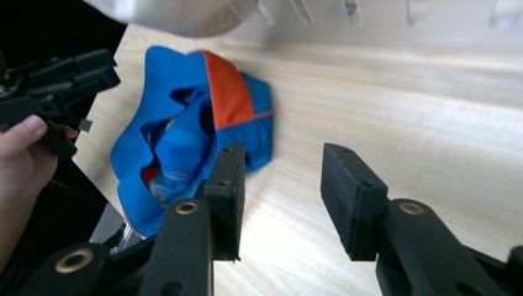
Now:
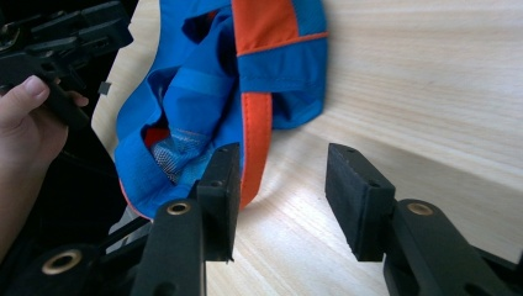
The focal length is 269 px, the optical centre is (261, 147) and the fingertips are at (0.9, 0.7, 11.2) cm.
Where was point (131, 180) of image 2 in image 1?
[133, 210]
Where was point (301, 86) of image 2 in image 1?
[256, 147]
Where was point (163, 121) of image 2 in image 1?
[155, 163]
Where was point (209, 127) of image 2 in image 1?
[192, 169]
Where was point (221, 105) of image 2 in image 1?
[201, 153]
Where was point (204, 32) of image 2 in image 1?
[186, 97]
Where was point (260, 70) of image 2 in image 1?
[230, 138]
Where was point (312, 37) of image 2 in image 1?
[262, 115]
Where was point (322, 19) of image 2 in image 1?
[268, 100]
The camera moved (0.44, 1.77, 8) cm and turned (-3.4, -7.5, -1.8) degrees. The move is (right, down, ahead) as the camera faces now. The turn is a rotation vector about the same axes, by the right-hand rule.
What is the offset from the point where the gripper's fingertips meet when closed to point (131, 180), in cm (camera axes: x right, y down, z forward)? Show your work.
In image 1: (133, 210)
Lens distortion: small
Corrected for the turn = (133, 210) rotated by (3.4, 7.5, 1.8) degrees = (174, 187)
Parallax in x = 174 - 131 = 43 px
Pixels from centre = 174 - 261 = -87 px
Depth = (focal length · move right - pixels from centre · move ahead) / parallax = (269 · 0.44 - (-87) · 8) / 43 = (118.36 - (-696)) / 43 = 814.36 / 43 = 18.9 cm
Right of the camera = (x - centre x) · depth / focal length = (131 - 261) · 18.9 / 269 = -9.1 cm
Down from the camera = (y - centre y) · depth / focal length = (180 - 147) · 18.9 / 269 = 2.3 cm
Offset = (right, down, depth) - fingertips = (-9.1, 2.3, 18.9) - (0.9, 0.7, 11.2) = (-10.0, 1.6, 7.7) cm
Between the fingers? no
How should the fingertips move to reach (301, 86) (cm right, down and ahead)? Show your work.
In image 1: (256, 147)
Lens distortion: small
Corrected for the turn = (256, 147) rotated by (3.4, 7.5, 1.8) degrees = (292, 131)
Parallax in y = 131 - 86 = 45 px
Pixels from centre = 131 - 147 = -16 px
Depth = (focal length · move down - pixels from centre · move ahead) / parallax = (269 · 1.77 - (-16) · 8) / 45 = (476.13 - (-128)) / 45 = 604.13 / 45 = 13.4 cm
Right of the camera = (x - centre x) · depth / focal length = (301 - 261) · 13.4 / 269 = 2.0 cm
Down from the camera = (y - centre y) · depth / focal length = (86 - 147) · 13.4 / 269 = -3.0 cm
Offset = (right, down, depth) - fingertips = (2.0, -3.0, 13.4) - (0.9, 0.7, 11.2) = (1.1, -3.7, 2.2) cm
Between the fingers? no
